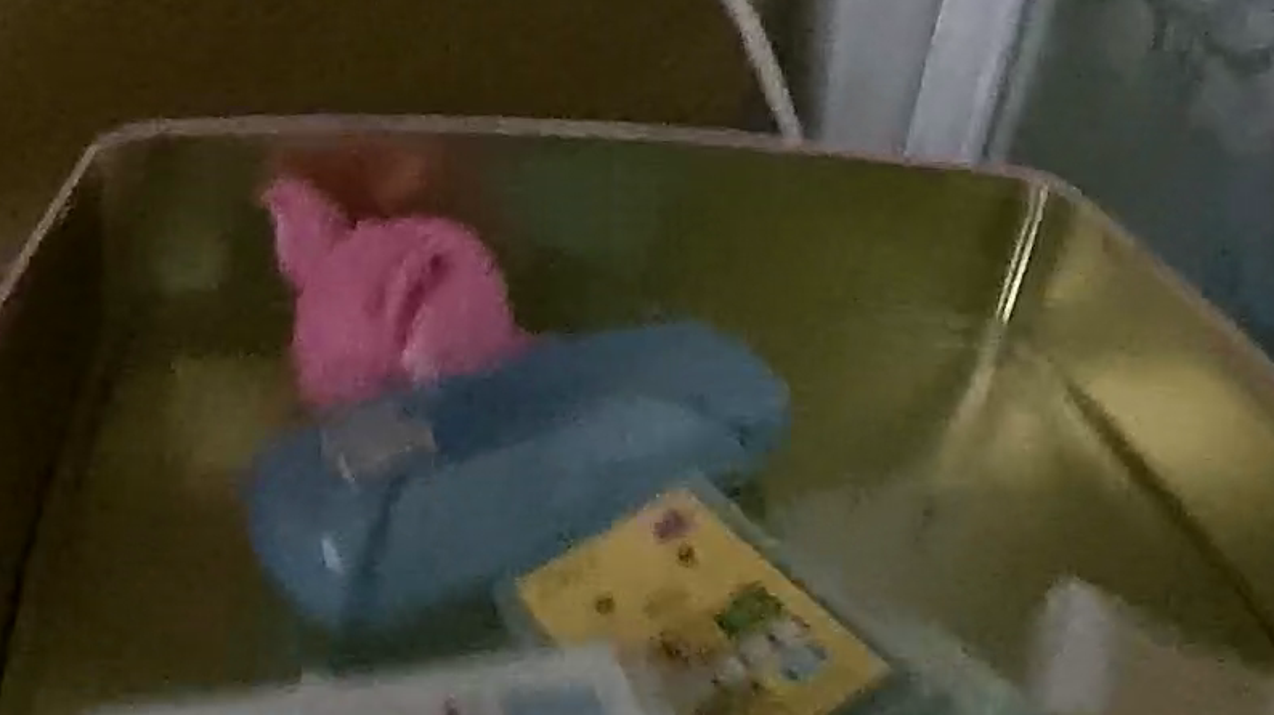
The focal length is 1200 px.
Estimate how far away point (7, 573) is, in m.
0.21
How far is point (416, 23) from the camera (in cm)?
35.0
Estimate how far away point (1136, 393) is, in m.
0.34
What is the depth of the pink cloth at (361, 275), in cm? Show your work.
Real span ≈ 5.0 cm
Edge pixels: (291, 294), (485, 243)
Span in the image = √((485 - 291)² + (294 - 243)²) = 201 px
Distance = focal length · real span / span in the image = 1200 · 5.0 / 201 = 29.9 cm
